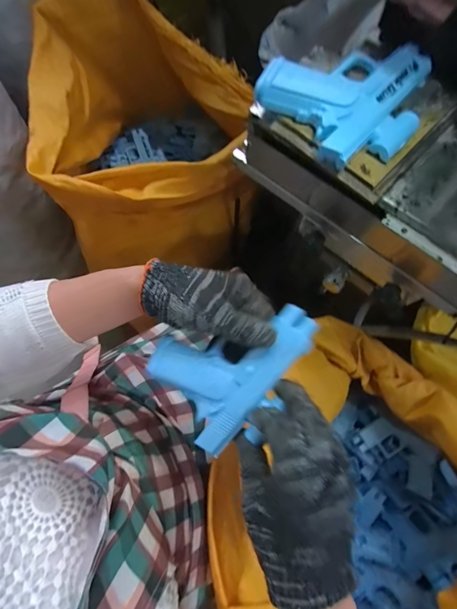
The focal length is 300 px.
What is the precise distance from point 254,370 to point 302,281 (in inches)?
23.66

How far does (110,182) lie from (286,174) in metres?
0.30

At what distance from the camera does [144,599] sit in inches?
8.37

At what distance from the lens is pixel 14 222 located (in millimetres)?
720

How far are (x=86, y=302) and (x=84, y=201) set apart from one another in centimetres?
29.4

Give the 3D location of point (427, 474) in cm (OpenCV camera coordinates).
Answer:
(36.2, 30.9, 53.9)

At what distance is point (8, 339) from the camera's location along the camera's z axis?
26.8cm

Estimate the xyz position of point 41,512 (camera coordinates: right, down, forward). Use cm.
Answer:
(-12.9, 14.5, 20.6)

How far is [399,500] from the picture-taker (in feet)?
1.79

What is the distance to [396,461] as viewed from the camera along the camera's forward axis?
0.56 m

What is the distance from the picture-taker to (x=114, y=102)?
754 mm

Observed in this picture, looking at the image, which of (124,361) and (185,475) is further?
(124,361)

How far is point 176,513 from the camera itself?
333 millimetres

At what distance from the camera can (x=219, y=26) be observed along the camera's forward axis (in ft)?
3.30

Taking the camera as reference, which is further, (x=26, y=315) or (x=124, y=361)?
(x=124, y=361)

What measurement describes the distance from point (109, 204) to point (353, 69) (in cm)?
38.4

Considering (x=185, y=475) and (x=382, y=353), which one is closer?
(x=185, y=475)

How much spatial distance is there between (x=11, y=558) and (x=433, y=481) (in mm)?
642

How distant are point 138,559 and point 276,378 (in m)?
0.18

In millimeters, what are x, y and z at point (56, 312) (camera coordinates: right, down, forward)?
(-157, 7, 271)

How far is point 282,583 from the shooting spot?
188 mm

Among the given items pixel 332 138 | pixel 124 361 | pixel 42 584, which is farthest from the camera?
pixel 124 361

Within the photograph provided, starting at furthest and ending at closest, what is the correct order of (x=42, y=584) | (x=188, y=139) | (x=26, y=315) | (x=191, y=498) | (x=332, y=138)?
(x=188, y=139), (x=191, y=498), (x=26, y=315), (x=332, y=138), (x=42, y=584)
